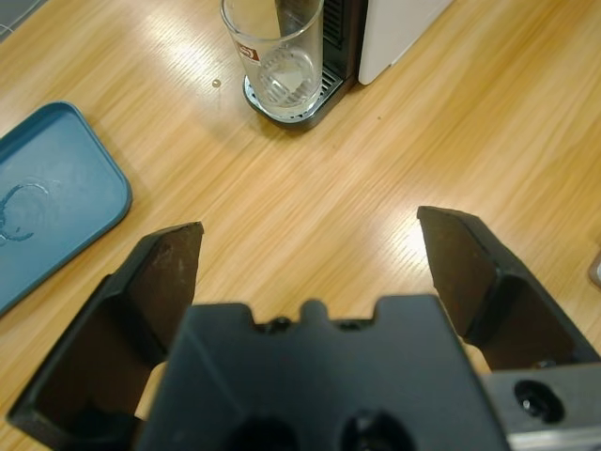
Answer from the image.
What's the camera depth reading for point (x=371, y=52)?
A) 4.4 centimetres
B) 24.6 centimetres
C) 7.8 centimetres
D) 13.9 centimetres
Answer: B)
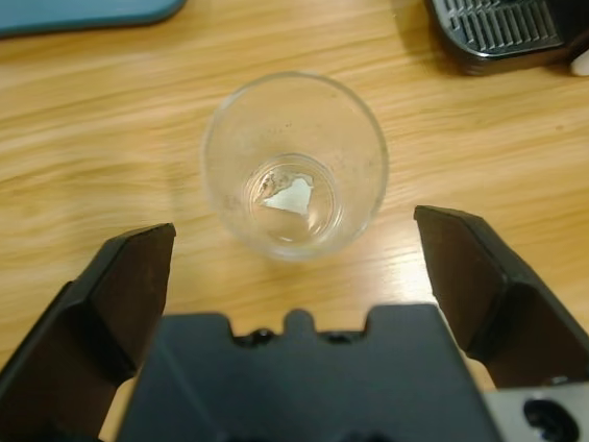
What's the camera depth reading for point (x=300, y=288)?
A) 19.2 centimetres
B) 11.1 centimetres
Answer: A)
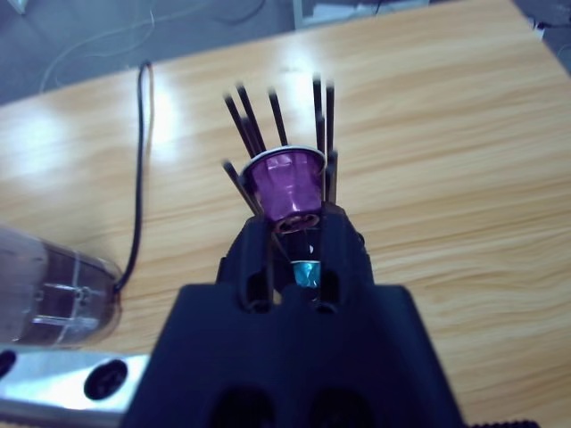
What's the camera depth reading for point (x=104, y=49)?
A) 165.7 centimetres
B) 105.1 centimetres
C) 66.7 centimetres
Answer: A)
